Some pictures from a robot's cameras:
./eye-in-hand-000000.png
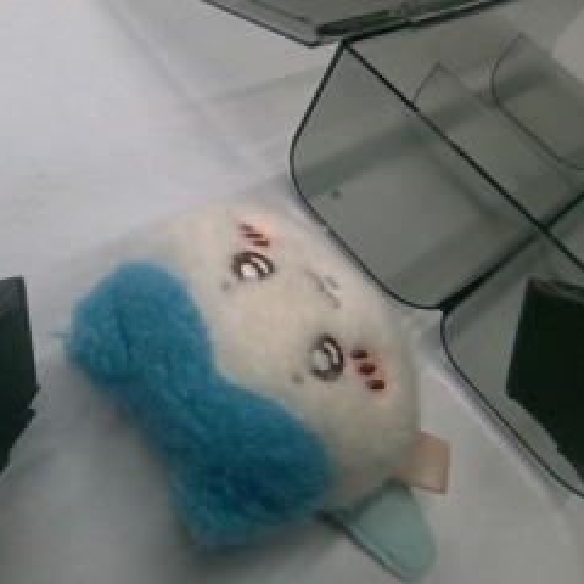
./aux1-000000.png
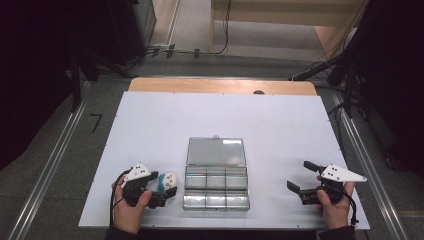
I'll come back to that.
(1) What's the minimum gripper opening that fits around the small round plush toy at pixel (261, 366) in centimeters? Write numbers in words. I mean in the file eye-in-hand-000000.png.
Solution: Five centimetres
